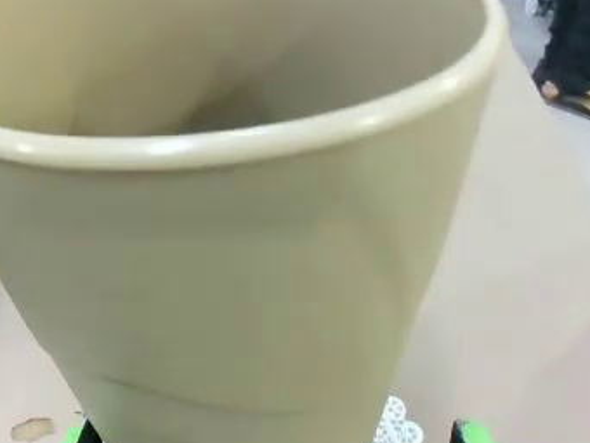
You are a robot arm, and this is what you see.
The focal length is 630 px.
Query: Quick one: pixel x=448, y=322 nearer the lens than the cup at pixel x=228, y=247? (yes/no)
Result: No.
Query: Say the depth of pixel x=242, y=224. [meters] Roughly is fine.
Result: Somewhere near 0.06 m.
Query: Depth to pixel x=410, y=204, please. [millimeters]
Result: 72 mm, roughly.
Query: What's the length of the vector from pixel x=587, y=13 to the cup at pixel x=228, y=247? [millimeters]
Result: My estimate is 2099 mm.
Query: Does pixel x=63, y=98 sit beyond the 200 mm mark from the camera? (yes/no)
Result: No.
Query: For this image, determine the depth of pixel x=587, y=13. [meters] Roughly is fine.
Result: Roughly 1.81 m.
